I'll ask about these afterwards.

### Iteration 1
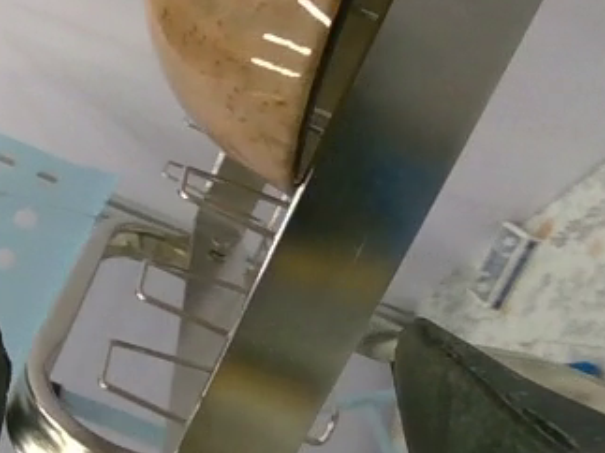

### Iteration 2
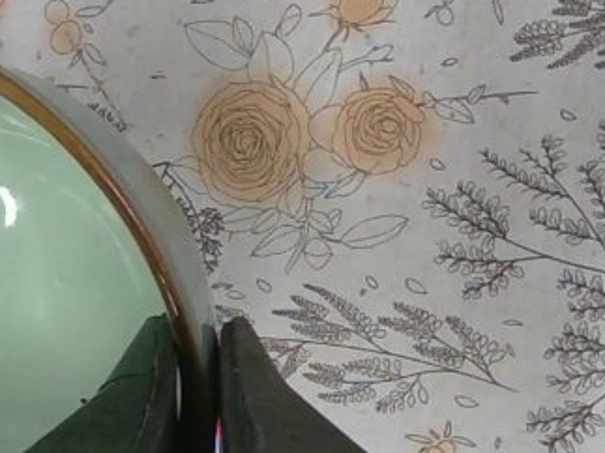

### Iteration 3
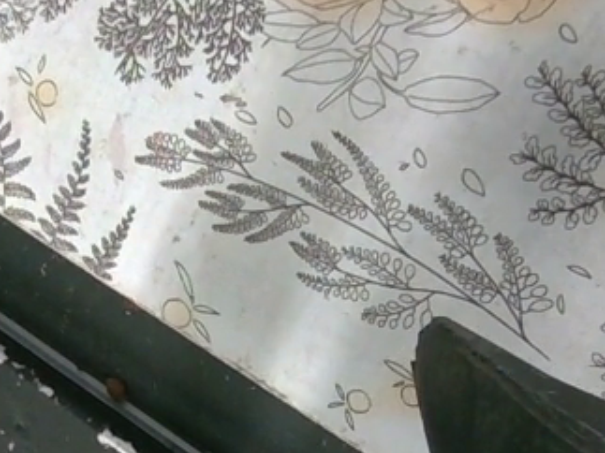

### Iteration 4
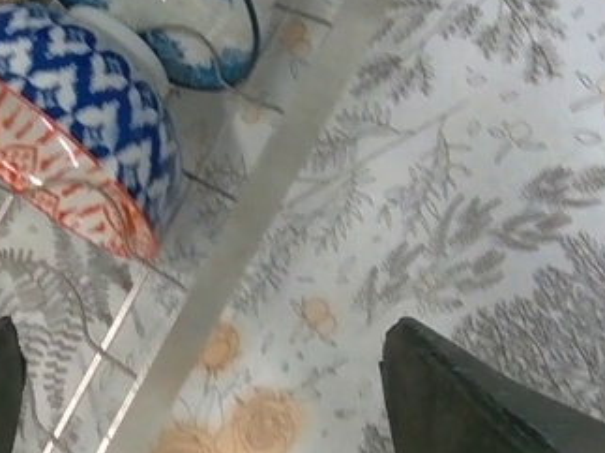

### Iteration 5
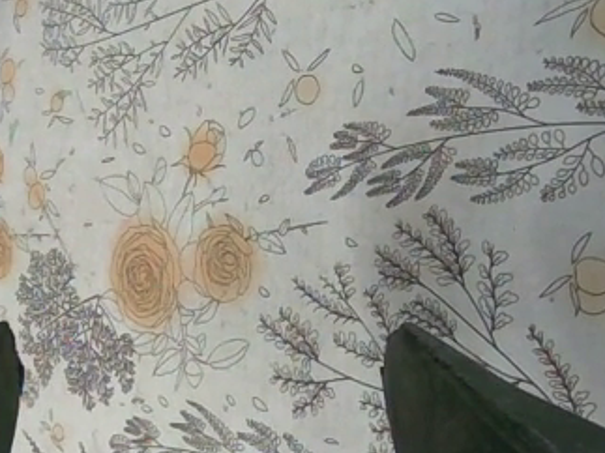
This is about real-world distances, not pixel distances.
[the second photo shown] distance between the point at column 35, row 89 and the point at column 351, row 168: 6 inches
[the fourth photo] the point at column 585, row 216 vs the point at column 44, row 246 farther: The point at column 44, row 246
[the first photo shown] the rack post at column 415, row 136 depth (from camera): 7 inches
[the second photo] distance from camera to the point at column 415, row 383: 10 inches
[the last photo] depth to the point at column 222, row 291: 11 inches
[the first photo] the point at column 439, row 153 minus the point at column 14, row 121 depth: -30 inches
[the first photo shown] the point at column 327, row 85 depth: 7 inches
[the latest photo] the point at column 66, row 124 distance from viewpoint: 13 inches
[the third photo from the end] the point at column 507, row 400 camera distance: 4 inches
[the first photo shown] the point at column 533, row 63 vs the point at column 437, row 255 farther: The point at column 437, row 255
